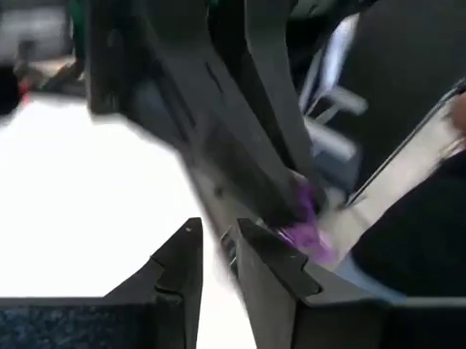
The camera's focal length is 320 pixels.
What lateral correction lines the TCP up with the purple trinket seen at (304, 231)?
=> I'd say 2.0 cm right.
